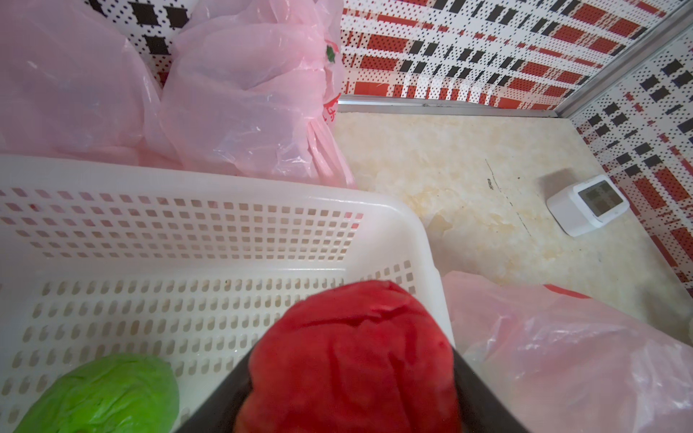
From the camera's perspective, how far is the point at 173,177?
16.7 centimetres

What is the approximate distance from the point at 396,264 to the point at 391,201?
2.13 inches

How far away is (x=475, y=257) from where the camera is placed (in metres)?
0.353

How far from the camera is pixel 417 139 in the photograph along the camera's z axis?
42.7cm

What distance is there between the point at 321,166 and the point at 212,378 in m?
0.198

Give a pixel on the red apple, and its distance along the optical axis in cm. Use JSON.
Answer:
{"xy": [349, 355], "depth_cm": 6.5}

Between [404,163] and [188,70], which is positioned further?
[404,163]

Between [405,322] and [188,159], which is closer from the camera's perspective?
[405,322]

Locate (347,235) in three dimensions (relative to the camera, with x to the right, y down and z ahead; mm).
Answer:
(-1, 19, 236)

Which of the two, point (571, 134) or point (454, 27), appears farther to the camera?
point (571, 134)

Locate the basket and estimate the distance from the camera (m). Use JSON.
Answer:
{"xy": [262, 195], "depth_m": 0.184}

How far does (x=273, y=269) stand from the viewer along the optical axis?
0.257m

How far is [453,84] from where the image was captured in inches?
18.75

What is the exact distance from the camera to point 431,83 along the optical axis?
0.461m

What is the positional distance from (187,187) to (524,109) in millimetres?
713

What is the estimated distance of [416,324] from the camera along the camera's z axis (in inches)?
2.87

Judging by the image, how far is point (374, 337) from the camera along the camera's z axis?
2.72 inches

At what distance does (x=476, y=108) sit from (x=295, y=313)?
588 millimetres

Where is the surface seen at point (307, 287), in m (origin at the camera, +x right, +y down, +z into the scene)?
(-0.044, 0.075, 0.262)
